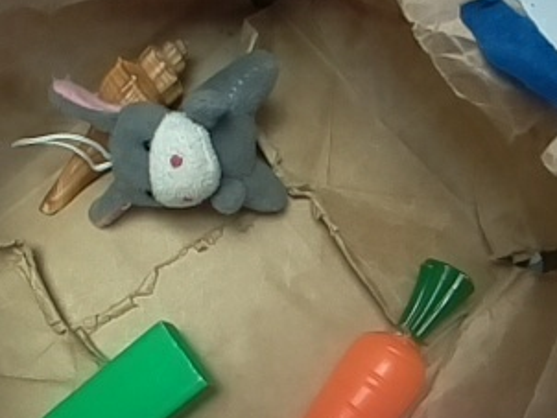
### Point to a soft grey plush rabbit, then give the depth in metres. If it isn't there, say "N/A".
column 189, row 157, 0.206 meters

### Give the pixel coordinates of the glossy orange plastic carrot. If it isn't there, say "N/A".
column 347, row 417

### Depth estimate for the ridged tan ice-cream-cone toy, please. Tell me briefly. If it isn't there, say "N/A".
Depth: 0.239 meters.

